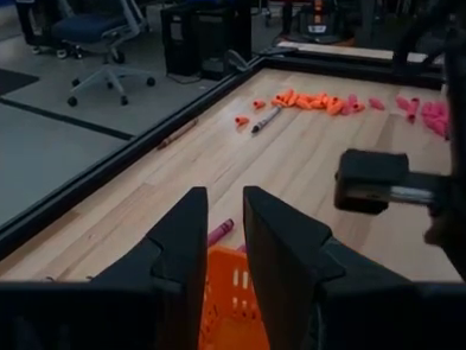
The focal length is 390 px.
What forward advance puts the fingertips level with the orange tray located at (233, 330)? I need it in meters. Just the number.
0.111

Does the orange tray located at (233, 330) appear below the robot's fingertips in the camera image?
yes

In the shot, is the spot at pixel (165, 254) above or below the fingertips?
below

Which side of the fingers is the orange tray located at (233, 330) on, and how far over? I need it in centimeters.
right: 1.5

